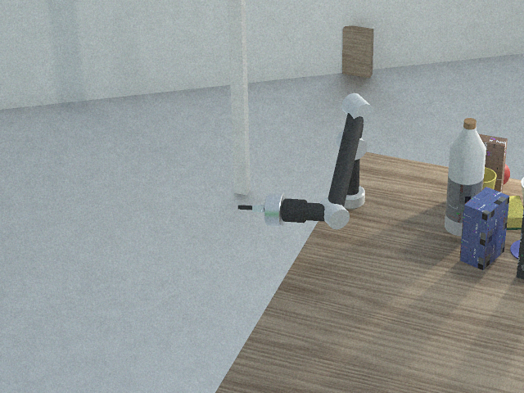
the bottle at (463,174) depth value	3.3 metres
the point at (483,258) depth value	3.3 metres
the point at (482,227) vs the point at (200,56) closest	The point at (482,227)
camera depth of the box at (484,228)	3.3 metres
